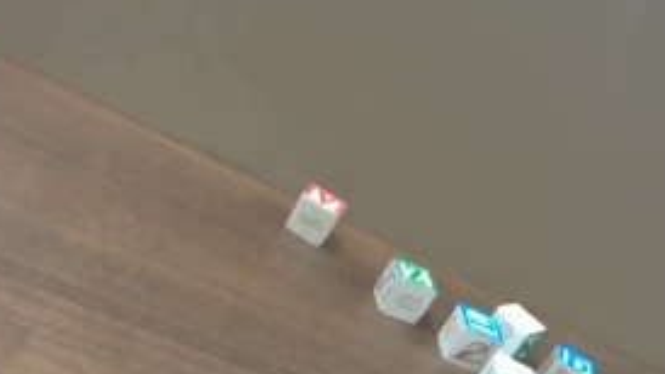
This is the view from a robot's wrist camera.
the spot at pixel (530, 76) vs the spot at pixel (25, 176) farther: spot at pixel (530, 76)
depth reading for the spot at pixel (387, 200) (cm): 63.4
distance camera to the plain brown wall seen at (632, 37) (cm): 57.7
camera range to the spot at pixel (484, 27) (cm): 57.9
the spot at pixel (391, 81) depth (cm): 59.6
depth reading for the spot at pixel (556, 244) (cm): 64.2
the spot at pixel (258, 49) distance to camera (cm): 59.1
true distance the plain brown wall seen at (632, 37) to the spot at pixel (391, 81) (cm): 17.2
